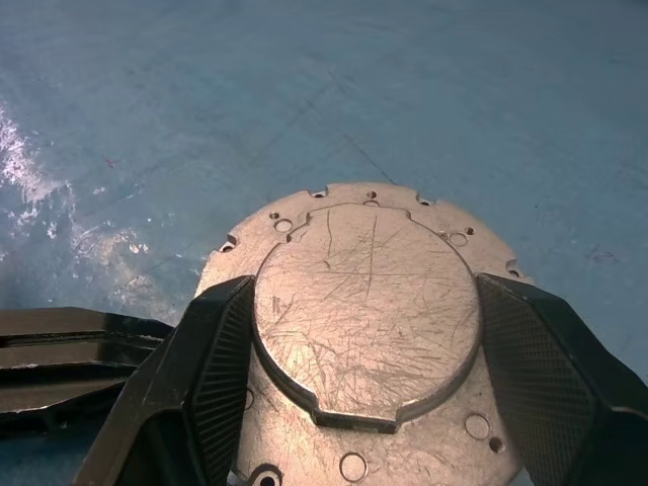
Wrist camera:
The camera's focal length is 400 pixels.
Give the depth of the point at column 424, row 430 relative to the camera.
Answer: Roughly 8.1 centimetres from the viewpoint.
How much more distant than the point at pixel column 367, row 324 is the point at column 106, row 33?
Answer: 20.3 centimetres more distance.
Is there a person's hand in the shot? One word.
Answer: No
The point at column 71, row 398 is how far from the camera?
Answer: It's 9.9 centimetres away.
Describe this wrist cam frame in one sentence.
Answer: Black gripper fingers are on either side of a scratched, round metal part with holes around its flange, over a worn blue surface.
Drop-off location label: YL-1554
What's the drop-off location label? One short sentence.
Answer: The drop-off location label is YL-1554.
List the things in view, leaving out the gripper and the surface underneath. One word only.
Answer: Disc
